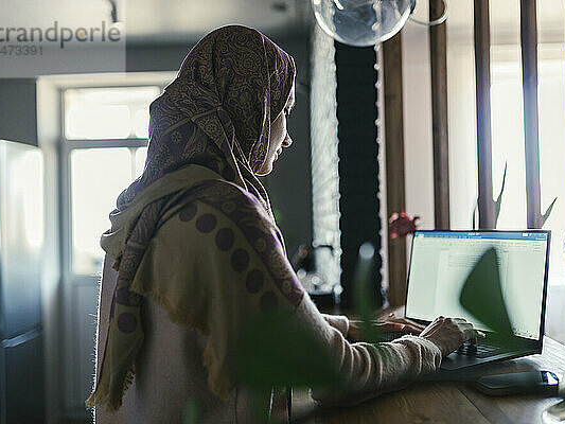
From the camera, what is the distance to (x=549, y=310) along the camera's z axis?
462 cm

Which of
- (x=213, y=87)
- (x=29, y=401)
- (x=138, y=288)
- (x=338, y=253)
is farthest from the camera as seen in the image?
(x=29, y=401)

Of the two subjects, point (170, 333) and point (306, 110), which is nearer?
point (170, 333)

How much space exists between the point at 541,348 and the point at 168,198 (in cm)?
71

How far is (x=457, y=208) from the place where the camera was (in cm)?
485

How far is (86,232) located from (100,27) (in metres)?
1.49

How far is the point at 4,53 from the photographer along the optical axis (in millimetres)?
4762

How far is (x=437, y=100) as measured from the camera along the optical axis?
251 cm

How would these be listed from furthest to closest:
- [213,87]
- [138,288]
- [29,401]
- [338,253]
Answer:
[29,401], [338,253], [213,87], [138,288]

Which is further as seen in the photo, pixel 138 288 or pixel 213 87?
pixel 213 87

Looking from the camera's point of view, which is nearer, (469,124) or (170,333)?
(170,333)

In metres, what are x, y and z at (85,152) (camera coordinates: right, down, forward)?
(-1.46, -0.44, 5.26)

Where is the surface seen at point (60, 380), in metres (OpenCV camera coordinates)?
(-1.61, 1.22, 5.18)

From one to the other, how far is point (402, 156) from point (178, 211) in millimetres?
1827

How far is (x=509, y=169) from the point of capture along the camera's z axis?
4430 millimetres

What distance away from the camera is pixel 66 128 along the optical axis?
208 inches

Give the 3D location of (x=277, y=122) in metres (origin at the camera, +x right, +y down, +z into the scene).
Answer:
(-0.01, -0.18, 1.41)

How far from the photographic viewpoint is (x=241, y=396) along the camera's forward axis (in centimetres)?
112

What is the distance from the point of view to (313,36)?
183 inches

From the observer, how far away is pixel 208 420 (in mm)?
1121

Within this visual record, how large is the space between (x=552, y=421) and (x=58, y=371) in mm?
4855

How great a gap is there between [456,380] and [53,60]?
16.9ft

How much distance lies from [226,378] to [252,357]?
791 mm
